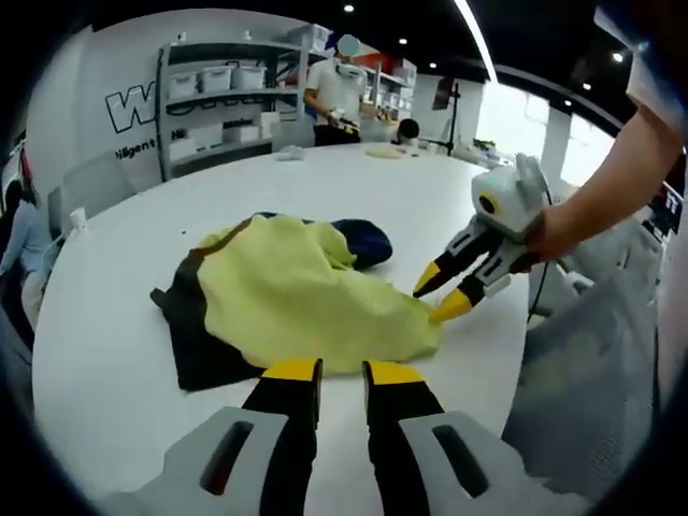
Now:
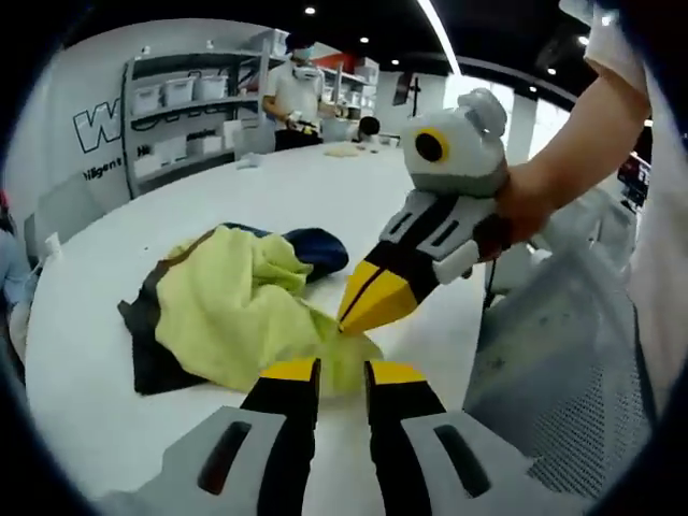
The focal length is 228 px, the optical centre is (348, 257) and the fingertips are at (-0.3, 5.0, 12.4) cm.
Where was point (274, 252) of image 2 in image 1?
[326, 239]
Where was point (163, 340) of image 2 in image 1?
[214, 329]
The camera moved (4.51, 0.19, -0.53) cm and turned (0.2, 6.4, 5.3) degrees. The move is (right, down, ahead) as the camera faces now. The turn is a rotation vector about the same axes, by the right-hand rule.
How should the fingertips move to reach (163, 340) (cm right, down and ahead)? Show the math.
Match in image 1: (214, 329)
Lens distortion: too large to triangulate
Depth by eye ≈ 17.2 cm
Right of the camera ≈ -19.7 cm
Down from the camera ≈ 8.9 cm
Offset = (right, down, depth) - fingertips = (-19.7, 8.9, 17.2) - (-0.3, 5.0, 12.4) = (-19.4, 3.9, 4.8) cm
Between the fingers? no
